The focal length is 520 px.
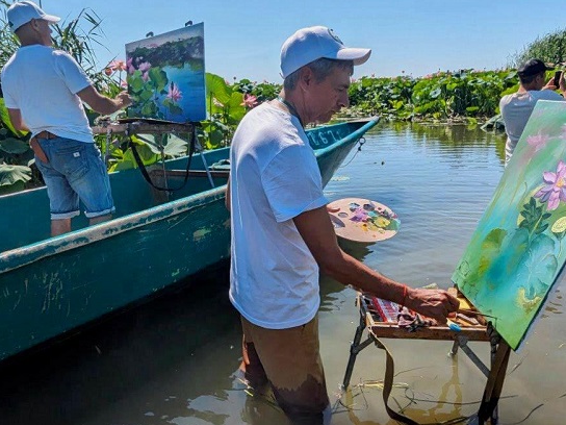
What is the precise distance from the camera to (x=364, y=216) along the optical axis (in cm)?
422

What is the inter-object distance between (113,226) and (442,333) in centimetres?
200

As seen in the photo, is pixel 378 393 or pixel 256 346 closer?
pixel 256 346

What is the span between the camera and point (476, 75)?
1827 cm

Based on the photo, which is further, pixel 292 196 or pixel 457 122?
pixel 457 122

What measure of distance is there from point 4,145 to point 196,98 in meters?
2.65

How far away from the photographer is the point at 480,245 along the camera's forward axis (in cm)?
256

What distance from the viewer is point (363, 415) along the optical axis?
2.77 m

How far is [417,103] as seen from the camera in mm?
18831

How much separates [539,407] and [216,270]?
2.86m

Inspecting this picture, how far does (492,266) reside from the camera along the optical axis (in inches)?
93.5

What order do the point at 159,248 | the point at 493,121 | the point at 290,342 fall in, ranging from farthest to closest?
the point at 493,121 > the point at 159,248 > the point at 290,342

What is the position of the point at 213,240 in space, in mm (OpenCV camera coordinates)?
(-558, 222, 4166)

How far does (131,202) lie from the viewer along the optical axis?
5.24m

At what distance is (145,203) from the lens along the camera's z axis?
539 centimetres

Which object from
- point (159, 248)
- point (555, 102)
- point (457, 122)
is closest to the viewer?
point (555, 102)

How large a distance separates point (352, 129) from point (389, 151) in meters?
3.77

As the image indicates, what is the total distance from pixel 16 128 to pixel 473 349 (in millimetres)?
3654

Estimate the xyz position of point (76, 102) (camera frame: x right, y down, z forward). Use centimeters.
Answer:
(-141, -75, 353)

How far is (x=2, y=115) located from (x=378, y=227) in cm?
422

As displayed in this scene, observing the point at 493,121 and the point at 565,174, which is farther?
the point at 493,121

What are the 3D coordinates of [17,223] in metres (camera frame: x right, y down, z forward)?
(-2.14, 0.09, 4.16)

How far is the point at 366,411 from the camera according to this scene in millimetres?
2787
